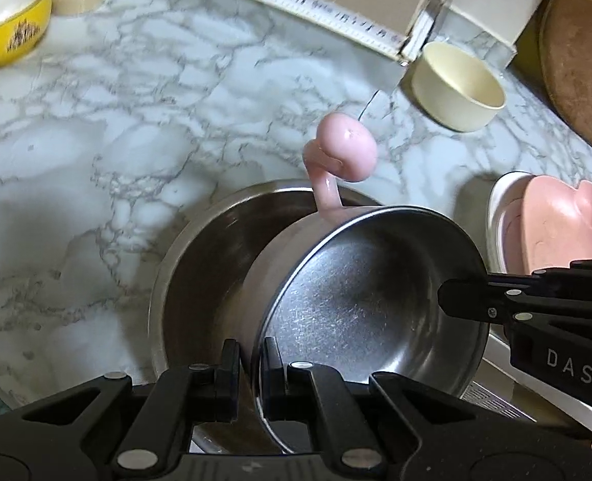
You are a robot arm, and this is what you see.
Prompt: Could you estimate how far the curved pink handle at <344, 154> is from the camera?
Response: The curved pink handle at <344, 154> sits about 5.8 inches away.

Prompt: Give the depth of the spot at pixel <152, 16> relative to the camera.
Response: It's about 15.4 inches away.

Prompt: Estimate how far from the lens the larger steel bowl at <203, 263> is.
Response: Roughly 8.4 inches from the viewpoint.

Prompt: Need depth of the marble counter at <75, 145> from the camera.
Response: Approximately 11.3 inches.

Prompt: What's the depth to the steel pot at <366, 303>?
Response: Maybe 7.5 inches.

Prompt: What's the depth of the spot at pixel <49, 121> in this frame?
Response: That's 11.5 inches.

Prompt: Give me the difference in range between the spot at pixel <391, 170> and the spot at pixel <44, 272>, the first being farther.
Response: By about 4.6 inches.

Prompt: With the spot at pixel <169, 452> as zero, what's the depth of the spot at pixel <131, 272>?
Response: My estimate is 7.7 inches.

